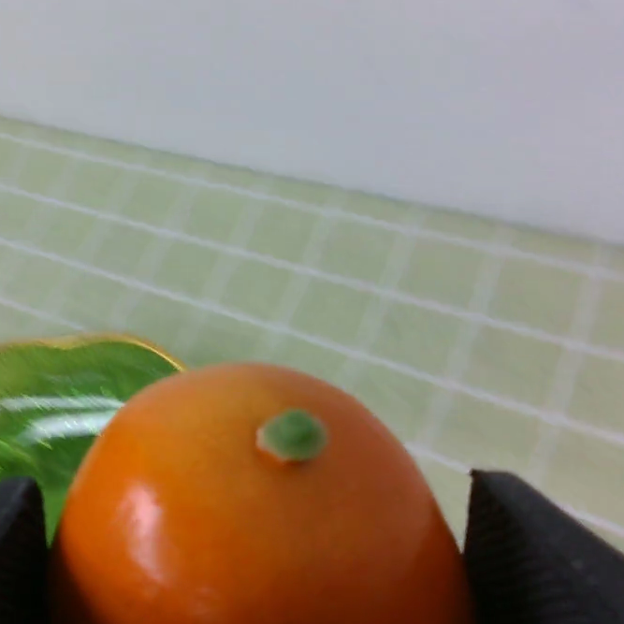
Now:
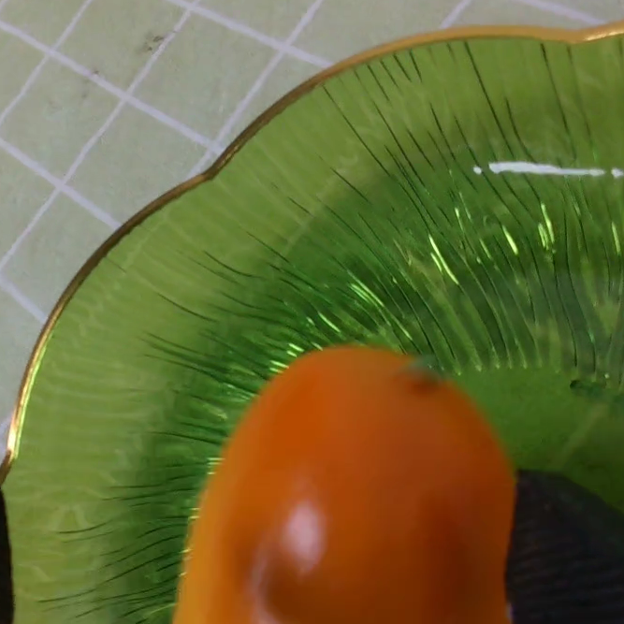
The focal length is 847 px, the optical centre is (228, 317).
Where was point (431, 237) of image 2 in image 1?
[23, 437]
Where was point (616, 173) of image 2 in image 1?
[92, 393]
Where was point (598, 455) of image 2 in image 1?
hidden
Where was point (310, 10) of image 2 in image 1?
out of view
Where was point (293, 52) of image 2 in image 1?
out of view
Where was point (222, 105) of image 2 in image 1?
out of view
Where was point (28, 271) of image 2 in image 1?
out of view
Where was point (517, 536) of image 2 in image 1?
on the gripper
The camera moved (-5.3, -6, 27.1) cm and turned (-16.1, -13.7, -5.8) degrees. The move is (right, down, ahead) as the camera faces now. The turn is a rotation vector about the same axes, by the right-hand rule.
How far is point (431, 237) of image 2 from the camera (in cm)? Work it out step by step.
Match in image 1: (23, 437)
Lens distortion: small
Corrected for the turn = (23, 437) rotated by (16.1, 13.7, 5.8) degrees = (231, 186)
Disparity in x = 231 - 431 = -200 px
Pixels from centre = 231 - 228 = 3 px
Depth = (focal length × move right - pixels from centre × move ahead) / disparity = (847 × (-5.3) - 3 × 27.1) / (-200) = (-4489.1 - 81.3) / (-200) = -4570.4 / (-200) = 22.9 cm
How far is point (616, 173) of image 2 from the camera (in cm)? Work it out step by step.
Match in image 1: (92, 393)
Lens distortion: small
Corrected for the turn = (92, 393) rotated by (16.1, 13.7, 5.8) degrees = (302, 149)
Disparity in x = 302 - 616 = -314 px
Pixels from centre = 302 - 228 = 74 px
Depth = (focal length × move right - pixels from centre × move ahead) / disparity = (847 × (-5.3) - 74 × 27.1) / (-314) = (-4489.1 - 2005.4) / (-314) = -6494.5 / (-314) = 20.7 cm
